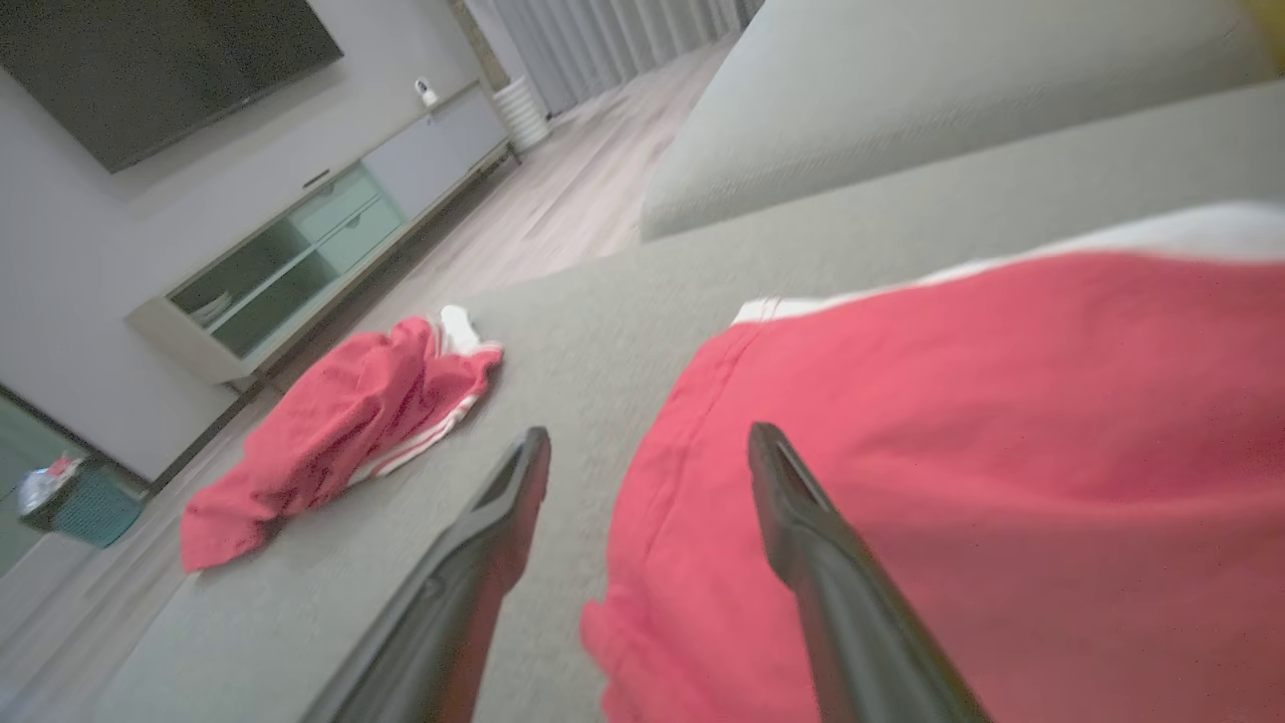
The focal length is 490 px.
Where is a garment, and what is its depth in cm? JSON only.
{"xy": [386, 393], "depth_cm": 29.3}
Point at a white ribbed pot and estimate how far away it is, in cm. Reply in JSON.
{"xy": [519, 108], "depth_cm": 300.8}
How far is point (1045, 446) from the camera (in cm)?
12.3
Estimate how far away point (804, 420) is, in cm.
14.9
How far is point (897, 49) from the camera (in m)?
0.472
